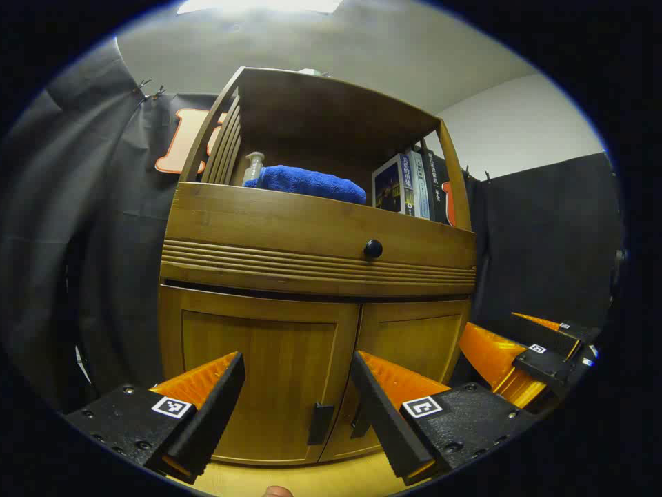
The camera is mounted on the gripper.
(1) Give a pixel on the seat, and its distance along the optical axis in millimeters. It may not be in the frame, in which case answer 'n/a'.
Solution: n/a
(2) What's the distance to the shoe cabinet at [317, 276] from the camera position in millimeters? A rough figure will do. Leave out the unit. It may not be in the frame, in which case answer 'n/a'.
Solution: 278
